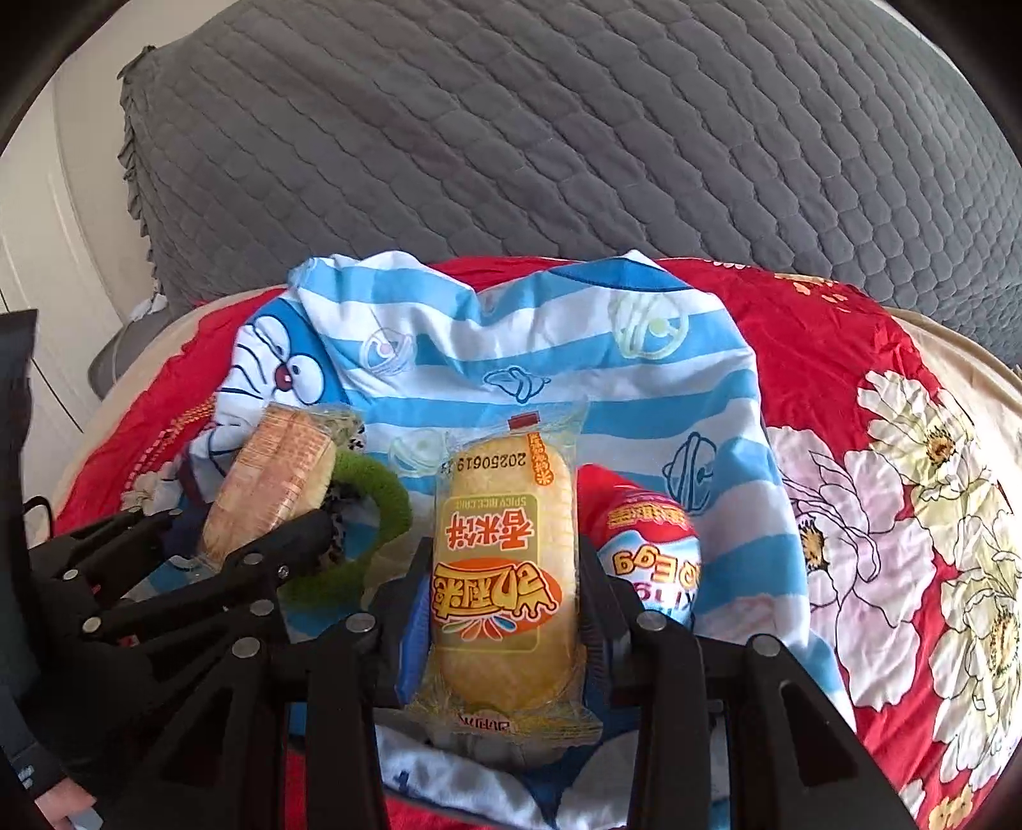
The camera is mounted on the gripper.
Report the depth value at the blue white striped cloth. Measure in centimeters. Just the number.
18.3
